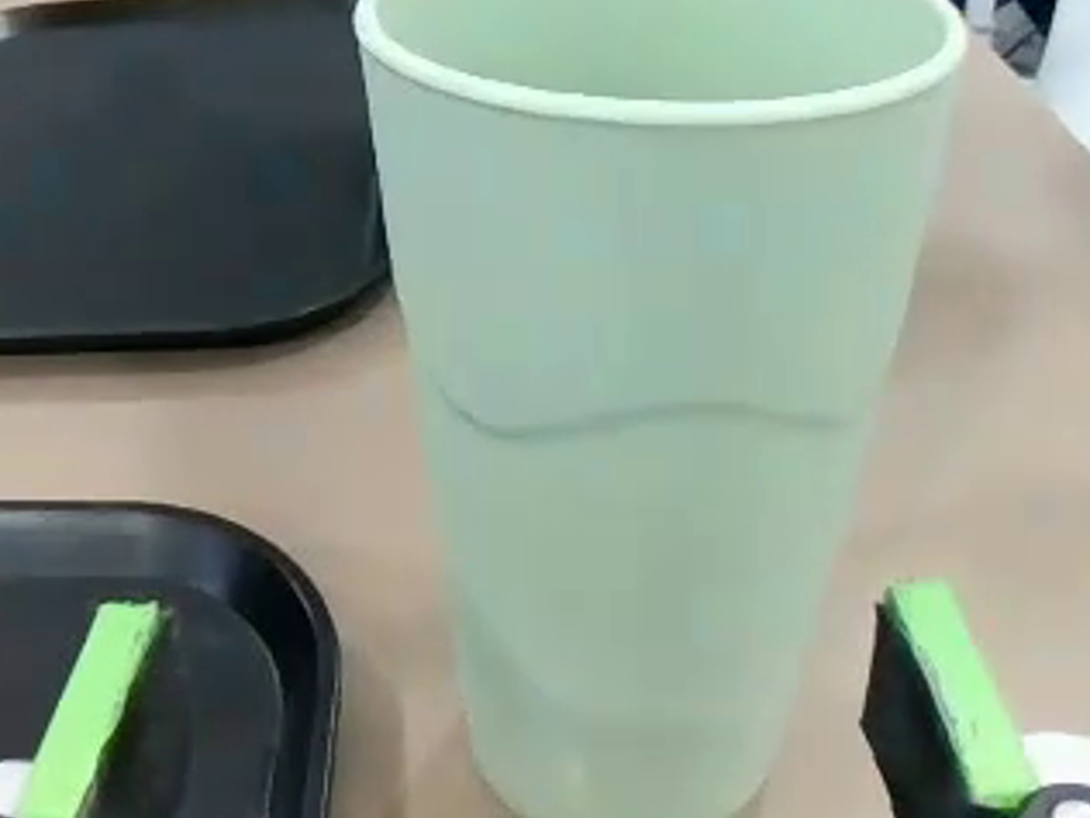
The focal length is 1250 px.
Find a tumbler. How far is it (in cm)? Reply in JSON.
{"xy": [664, 367], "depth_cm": 15.9}
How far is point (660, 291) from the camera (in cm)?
15.2
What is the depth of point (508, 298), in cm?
15.9
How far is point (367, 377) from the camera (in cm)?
36.9
